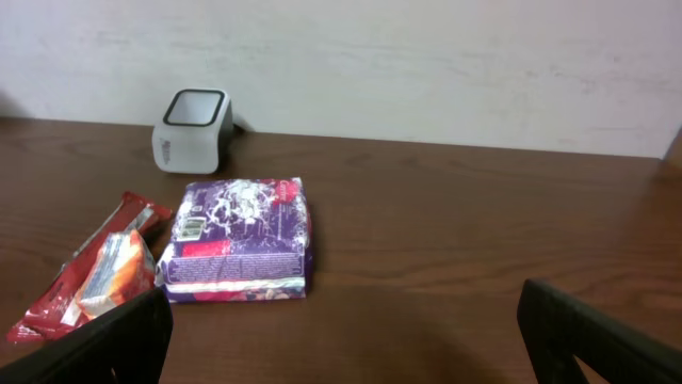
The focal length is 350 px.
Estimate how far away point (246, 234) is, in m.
0.28
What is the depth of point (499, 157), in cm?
56.9
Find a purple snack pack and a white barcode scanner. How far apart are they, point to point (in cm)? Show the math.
Purple snack pack: pixel (238, 256), depth ≈ 27.0 cm
White barcode scanner: pixel (193, 132), depth ≈ 45.2 cm
Offset across the image ≈ 16.9 cm
Depth offset = 45.2 - 27.0 = 18.2 cm
Distance = √(offset across the image² + depth offset²) = √(16.9² + 18.2²) = 24.8 cm
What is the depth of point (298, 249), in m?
0.28
